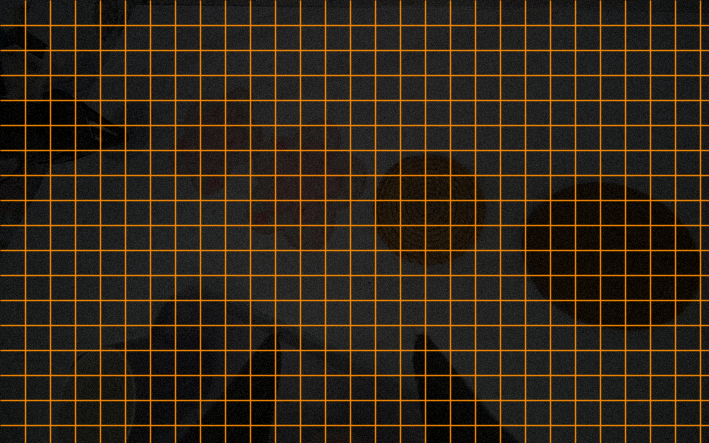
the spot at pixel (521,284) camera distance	218 millimetres
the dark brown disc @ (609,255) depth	200 millimetres
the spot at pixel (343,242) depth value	271 millimetres
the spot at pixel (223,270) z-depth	305 millimetres
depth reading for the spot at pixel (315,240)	279 millimetres
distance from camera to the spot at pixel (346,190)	285 millimetres
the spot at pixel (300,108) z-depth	331 millimetres
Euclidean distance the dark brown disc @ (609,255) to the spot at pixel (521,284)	67 millimetres
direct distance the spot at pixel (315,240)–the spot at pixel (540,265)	211 millimetres
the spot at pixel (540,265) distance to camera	209 millimetres
